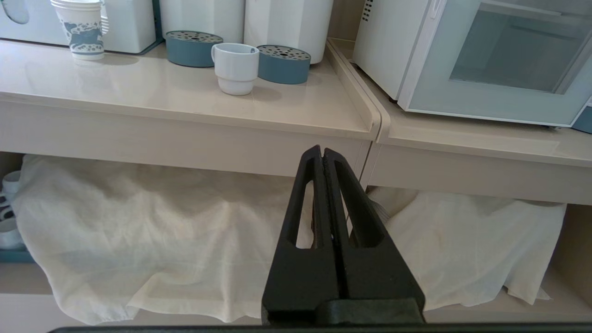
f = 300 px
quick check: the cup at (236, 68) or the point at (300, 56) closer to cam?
cup at (236, 68)
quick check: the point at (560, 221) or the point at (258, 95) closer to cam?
point at (258, 95)
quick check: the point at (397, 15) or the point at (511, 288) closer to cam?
point at (397, 15)
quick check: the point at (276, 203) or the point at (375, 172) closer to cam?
point at (375, 172)
